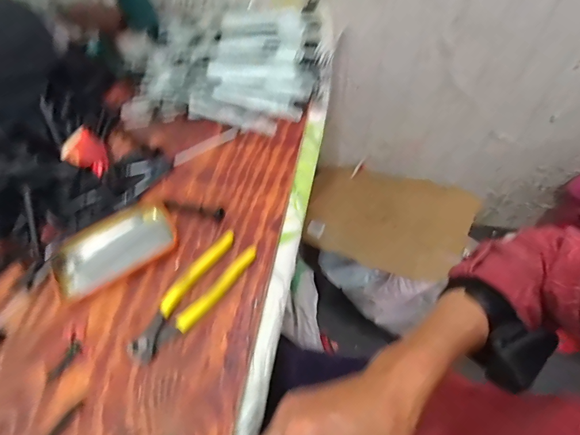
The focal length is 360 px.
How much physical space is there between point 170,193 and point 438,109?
2.411 feet

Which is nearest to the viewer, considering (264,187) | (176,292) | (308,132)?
(176,292)

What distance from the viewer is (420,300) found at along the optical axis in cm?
92.1

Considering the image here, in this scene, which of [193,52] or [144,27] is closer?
[193,52]

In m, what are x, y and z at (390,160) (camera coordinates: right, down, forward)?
(0.298, -0.169, 1.060)

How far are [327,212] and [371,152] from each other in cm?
23.4

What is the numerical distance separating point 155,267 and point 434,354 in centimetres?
32.3

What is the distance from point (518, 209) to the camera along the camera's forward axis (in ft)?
4.093

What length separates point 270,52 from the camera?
60.9 cm

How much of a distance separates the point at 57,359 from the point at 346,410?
0.321 meters

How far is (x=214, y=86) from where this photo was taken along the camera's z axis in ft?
1.929

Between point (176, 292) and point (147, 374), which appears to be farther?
point (176, 292)

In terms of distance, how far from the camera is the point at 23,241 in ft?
1.436

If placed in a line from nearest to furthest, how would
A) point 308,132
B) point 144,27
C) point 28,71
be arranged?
point 308,132 < point 28,71 < point 144,27

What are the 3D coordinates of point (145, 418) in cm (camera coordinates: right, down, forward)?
(-14.1, 19.6, 35.1)

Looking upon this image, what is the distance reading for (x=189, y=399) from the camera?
35.9 centimetres

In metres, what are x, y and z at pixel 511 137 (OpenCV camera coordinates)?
(0.616, -0.222, 1.002)

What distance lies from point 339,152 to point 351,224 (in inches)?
9.68

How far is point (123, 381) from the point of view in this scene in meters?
0.367

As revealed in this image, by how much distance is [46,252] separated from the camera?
0.435m

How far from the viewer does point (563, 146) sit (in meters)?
1.021

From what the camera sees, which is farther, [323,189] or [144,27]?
[323,189]

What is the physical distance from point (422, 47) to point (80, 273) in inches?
31.07
